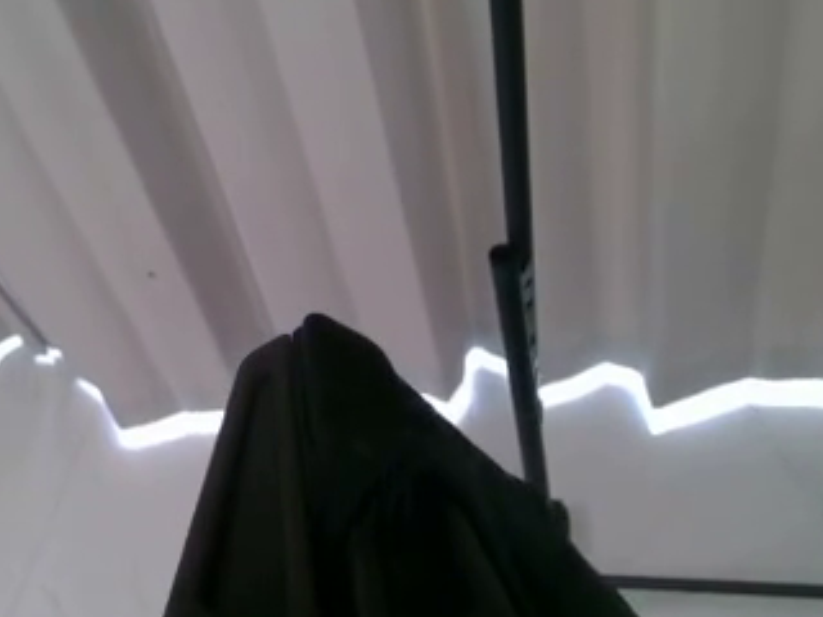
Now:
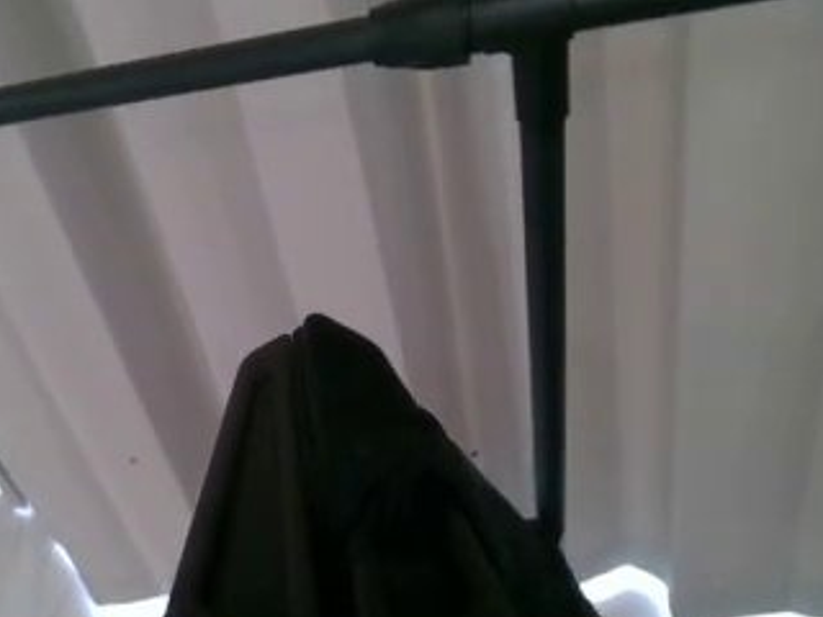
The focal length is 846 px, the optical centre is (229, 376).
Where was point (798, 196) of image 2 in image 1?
out of view
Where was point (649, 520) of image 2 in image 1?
[626, 317]
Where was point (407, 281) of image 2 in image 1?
[390, 81]
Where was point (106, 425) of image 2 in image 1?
[115, 255]
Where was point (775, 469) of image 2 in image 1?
[735, 244]
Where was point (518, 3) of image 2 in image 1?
out of view
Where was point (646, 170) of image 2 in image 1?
out of view
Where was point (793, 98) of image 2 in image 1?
out of view
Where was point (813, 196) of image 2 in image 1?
out of view
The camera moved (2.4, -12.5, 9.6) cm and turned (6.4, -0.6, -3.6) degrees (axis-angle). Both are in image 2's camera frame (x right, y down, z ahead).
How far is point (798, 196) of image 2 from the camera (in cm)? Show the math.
Same point in image 1: out of view, so can't triangulate
Depth ≈ 80.9 cm
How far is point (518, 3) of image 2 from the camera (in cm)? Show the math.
Same point in image 1: out of view, so can't triangulate
Depth ≈ 30.3 cm
